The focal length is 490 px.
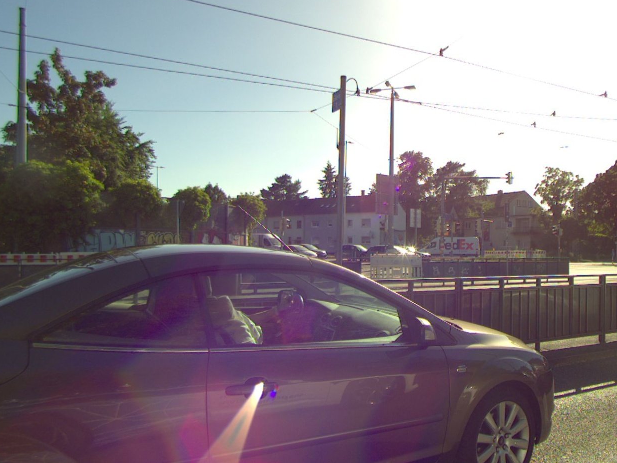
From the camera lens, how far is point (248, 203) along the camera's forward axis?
101 ft

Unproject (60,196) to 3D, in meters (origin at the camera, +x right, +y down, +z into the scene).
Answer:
(-9.78, -1.34, 20.82)

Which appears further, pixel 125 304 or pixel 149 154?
pixel 149 154

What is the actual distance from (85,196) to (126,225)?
2.00 metres

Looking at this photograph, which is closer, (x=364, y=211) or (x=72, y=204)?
(x=72, y=204)

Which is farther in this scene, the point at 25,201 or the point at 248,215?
the point at 248,215

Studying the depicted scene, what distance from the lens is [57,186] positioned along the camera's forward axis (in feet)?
69.6

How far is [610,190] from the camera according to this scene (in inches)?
2735

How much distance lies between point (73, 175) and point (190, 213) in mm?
5652

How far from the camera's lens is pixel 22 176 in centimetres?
2082

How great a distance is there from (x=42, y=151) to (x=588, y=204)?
65.6 meters

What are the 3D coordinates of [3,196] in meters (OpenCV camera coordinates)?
(-11.55, -1.28, 20.20)

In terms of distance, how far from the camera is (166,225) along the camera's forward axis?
24.6 metres

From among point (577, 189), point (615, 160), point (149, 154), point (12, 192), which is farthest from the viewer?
point (577, 189)

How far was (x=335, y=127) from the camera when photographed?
510 cm

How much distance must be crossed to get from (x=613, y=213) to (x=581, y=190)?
1155 centimetres

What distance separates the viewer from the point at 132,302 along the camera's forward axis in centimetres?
333

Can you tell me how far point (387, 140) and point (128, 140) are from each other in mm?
30257

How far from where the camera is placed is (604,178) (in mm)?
64462

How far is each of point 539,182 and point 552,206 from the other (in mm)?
4518

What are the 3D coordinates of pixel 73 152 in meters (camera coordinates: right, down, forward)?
(-11.41, -3.70, 25.59)

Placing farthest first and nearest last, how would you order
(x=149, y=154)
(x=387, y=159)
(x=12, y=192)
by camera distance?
1. (x=149, y=154)
2. (x=387, y=159)
3. (x=12, y=192)

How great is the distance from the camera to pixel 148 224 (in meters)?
23.8
